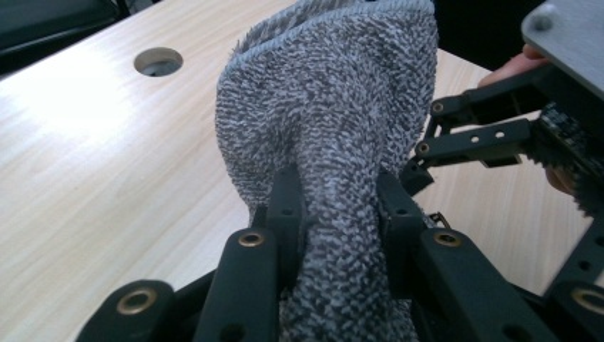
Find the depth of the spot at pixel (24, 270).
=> 20.3 cm
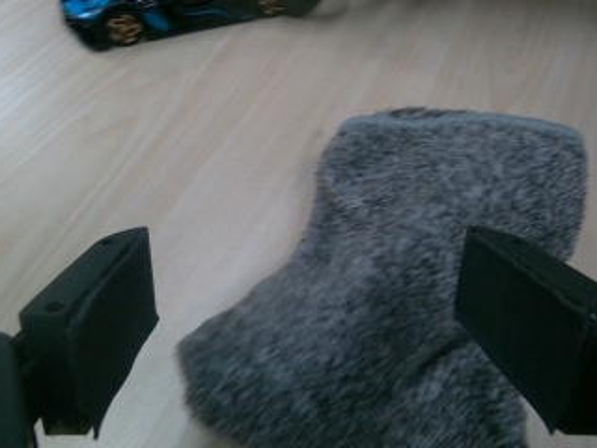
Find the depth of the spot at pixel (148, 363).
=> 14.4 cm
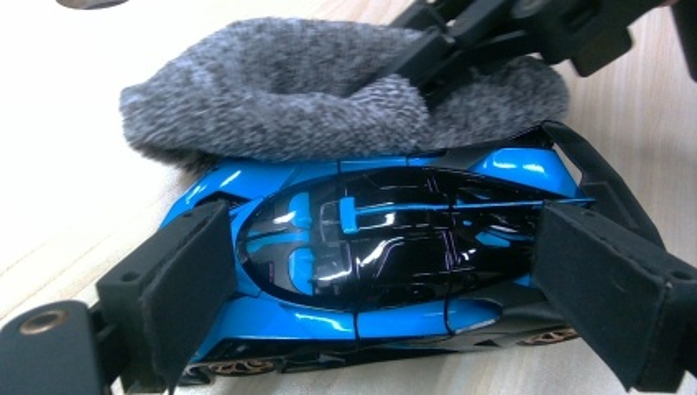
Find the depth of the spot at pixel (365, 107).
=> 11.5 cm
